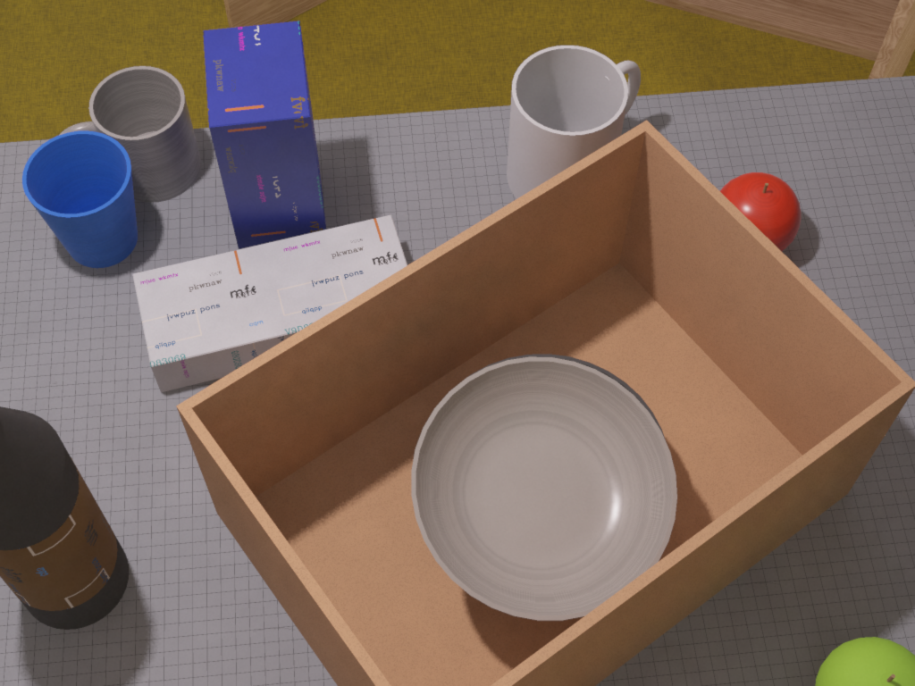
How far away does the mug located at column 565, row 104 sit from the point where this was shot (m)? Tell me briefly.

Approximately 1.122 m.

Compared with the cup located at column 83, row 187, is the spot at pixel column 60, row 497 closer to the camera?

yes

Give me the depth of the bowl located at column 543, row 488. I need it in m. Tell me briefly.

Its depth is about 0.918 m.

